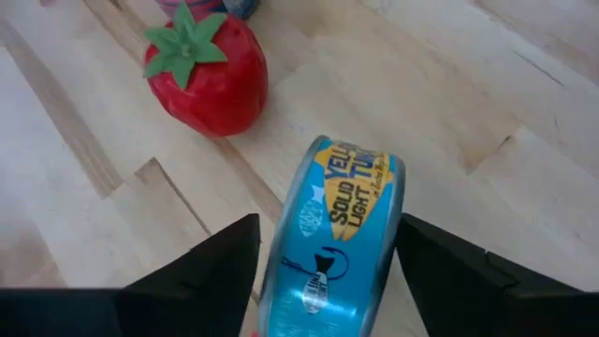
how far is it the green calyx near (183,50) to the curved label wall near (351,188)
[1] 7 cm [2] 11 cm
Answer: 2
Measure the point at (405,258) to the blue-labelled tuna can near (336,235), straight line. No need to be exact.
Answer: 3 cm
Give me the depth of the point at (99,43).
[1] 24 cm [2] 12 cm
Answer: 1
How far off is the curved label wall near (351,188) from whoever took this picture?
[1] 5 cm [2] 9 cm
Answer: 2
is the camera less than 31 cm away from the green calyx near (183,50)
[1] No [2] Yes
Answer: 2
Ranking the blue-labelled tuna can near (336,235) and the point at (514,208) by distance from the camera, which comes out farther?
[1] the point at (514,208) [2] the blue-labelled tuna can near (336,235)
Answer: 1
